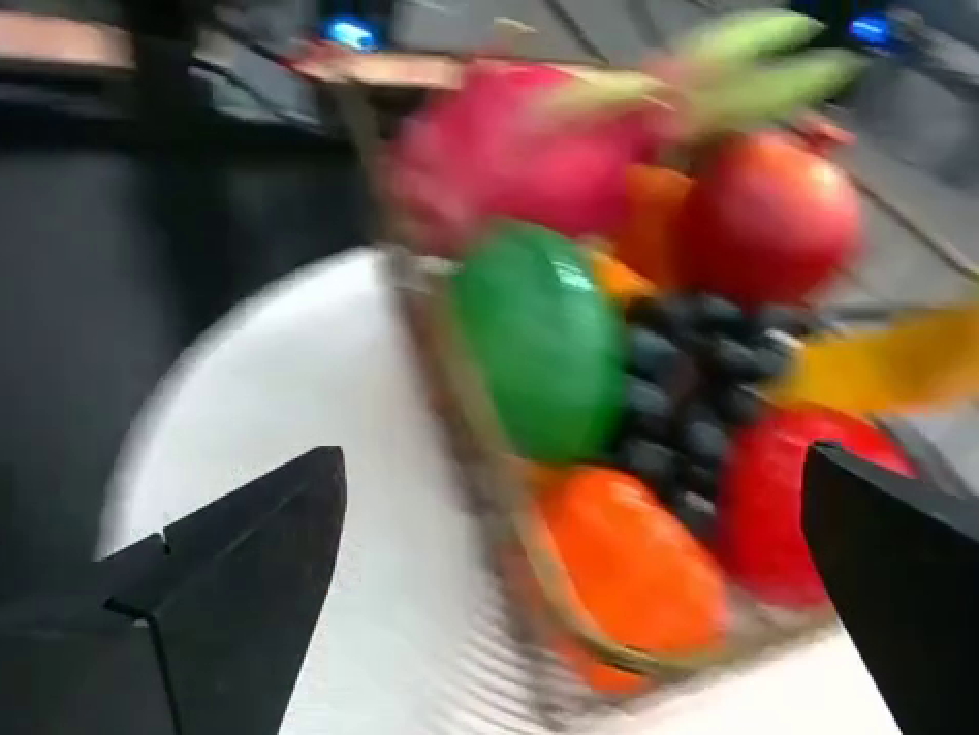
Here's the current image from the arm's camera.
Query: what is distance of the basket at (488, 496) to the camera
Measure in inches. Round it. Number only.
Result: 11
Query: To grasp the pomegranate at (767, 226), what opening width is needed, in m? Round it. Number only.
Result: 0.07
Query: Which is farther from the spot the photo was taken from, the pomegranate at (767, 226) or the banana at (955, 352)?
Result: pomegranate
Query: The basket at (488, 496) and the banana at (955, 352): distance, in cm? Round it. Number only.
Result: 18
